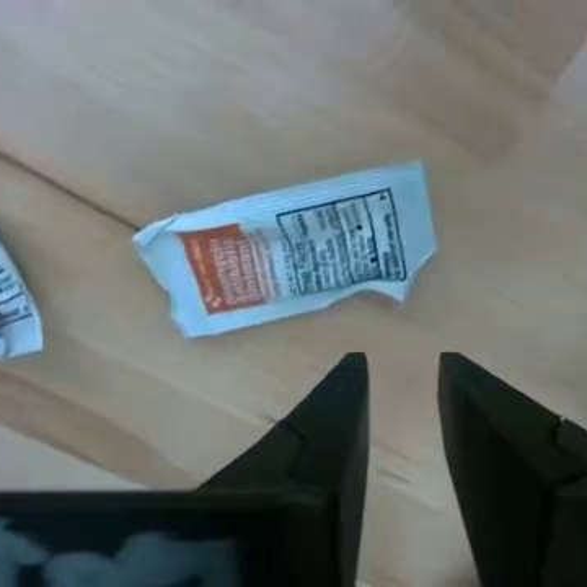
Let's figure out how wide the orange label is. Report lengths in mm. 14 mm
